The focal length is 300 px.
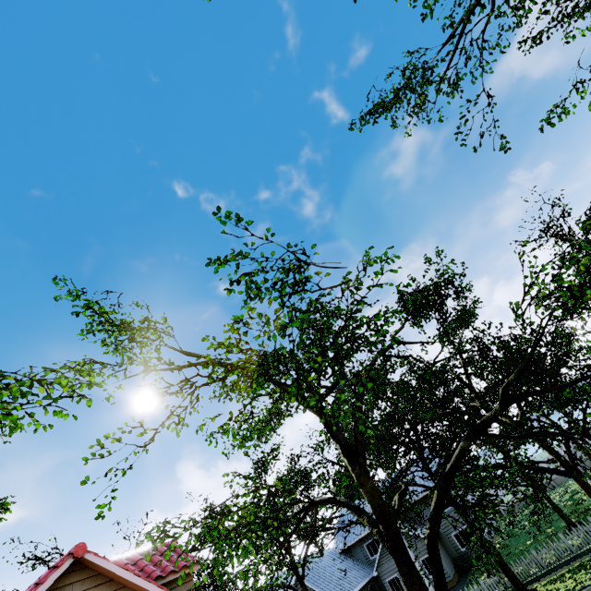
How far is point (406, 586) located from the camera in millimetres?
5539

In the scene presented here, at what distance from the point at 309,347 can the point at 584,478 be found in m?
5.79

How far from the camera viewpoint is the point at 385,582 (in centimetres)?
2789

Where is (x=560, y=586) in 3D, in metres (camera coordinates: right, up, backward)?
(14.25, -15.64, -15.86)

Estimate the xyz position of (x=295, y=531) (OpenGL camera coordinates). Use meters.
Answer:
(-0.02, -8.00, -10.02)

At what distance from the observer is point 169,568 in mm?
9969

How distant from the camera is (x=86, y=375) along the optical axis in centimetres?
1060

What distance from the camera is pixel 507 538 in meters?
28.1

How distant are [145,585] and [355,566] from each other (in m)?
31.6

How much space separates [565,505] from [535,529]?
3.55 meters

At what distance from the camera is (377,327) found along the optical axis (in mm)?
7188

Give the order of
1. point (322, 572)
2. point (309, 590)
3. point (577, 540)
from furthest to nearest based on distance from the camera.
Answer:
point (322, 572) → point (309, 590) → point (577, 540)

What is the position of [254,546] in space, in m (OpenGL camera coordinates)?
(-0.89, -5.43, -6.39)

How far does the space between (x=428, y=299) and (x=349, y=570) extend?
3357cm

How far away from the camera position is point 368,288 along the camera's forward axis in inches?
278

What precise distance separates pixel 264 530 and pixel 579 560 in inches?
868

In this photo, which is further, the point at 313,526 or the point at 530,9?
the point at 530,9

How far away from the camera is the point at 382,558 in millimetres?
28688

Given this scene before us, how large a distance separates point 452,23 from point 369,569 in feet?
151

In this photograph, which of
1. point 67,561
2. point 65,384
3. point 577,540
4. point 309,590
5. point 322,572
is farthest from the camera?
point 322,572

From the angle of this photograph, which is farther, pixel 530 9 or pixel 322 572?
pixel 322 572

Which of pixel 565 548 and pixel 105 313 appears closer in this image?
pixel 105 313

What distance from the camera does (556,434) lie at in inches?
213
